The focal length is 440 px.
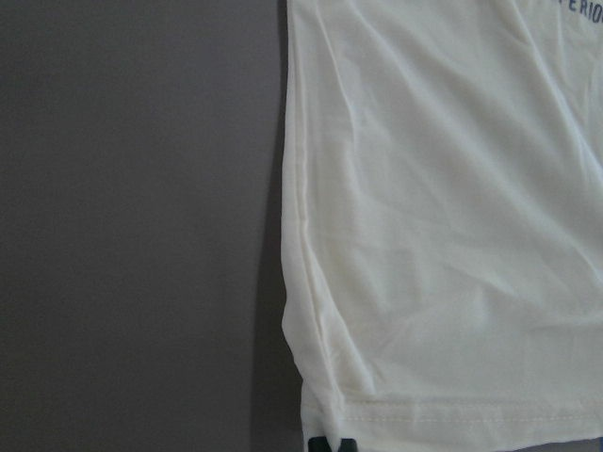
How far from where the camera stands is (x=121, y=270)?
0.16 meters

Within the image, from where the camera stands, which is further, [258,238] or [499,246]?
[499,246]

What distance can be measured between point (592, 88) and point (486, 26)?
0.234 ft

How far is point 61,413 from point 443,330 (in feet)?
0.51

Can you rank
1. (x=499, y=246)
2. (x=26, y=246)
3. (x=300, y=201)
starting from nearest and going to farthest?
1. (x=26, y=246)
2. (x=300, y=201)
3. (x=499, y=246)

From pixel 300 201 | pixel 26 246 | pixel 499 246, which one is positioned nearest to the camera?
pixel 26 246

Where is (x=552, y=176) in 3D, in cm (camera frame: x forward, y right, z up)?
(21.9, 12.5, 2.6)

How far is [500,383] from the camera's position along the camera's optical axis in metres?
0.20

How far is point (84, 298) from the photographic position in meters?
0.16

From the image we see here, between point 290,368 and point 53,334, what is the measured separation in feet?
0.29

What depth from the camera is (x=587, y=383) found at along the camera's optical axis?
0.706ft

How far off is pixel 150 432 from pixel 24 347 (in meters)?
0.05

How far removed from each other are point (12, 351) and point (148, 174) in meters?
0.08

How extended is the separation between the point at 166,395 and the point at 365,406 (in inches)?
3.11

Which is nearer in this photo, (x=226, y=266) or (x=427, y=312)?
(x=226, y=266)

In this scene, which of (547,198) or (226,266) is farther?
(547,198)

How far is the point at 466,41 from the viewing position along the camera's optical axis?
21.3 cm

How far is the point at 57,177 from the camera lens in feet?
0.52

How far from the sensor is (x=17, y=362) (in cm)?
15.0

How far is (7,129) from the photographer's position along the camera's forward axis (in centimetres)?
15.6

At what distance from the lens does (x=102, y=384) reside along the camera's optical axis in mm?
157

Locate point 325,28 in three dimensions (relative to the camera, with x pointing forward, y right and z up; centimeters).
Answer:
(19.3, 1.0, 8.8)

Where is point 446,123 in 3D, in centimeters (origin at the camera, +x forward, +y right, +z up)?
(20.6, 6.8, 4.9)
